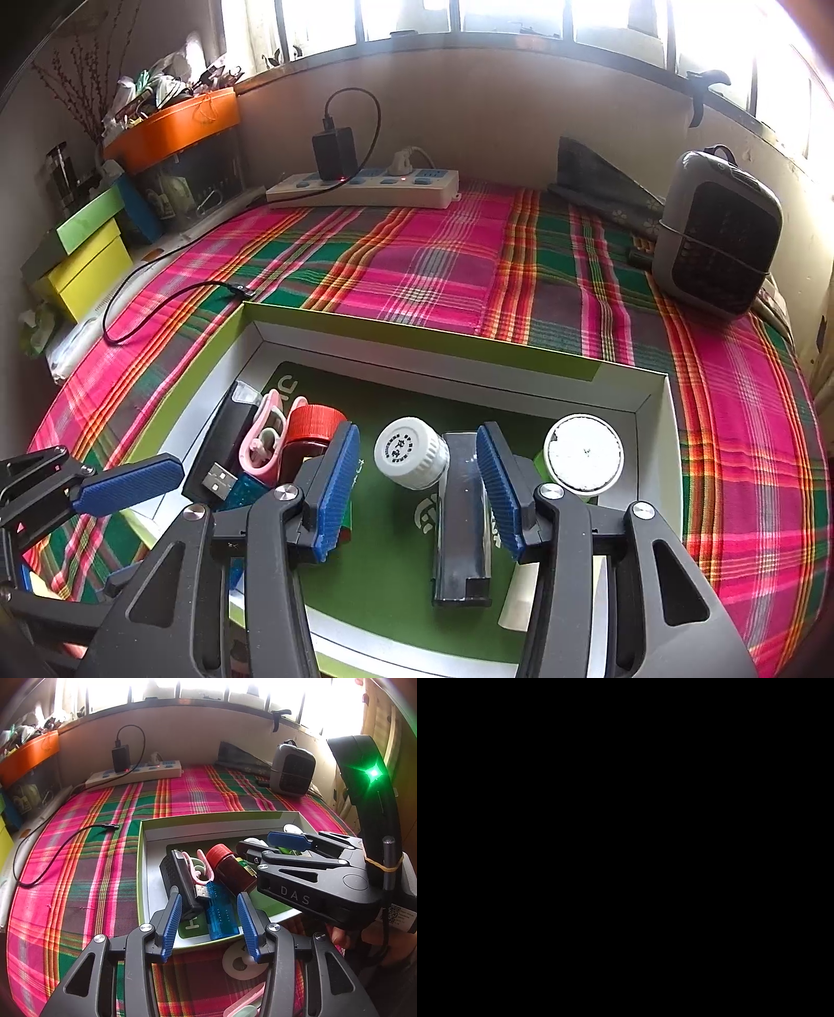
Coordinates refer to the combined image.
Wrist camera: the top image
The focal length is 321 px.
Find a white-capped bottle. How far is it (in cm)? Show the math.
Position in the image: (412, 454)
Endpoints: (391, 481), (430, 426)
Size in the image = √((430 - 391)² + (481 - 426)²) = 67 px
Real size ≈ 2.7 cm
Distance from the camera = focal length × real size / size in the image = 321 × 2.7 / 67 = 12.9 cm
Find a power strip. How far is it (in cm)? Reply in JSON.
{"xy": [365, 191], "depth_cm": 33.8}
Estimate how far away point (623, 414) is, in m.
0.144
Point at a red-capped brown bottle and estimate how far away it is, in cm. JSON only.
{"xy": [313, 433], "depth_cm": 12.3}
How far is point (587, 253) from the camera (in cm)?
25.9
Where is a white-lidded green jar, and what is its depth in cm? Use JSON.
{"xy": [584, 459], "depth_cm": 10.2}
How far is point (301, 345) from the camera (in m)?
0.187
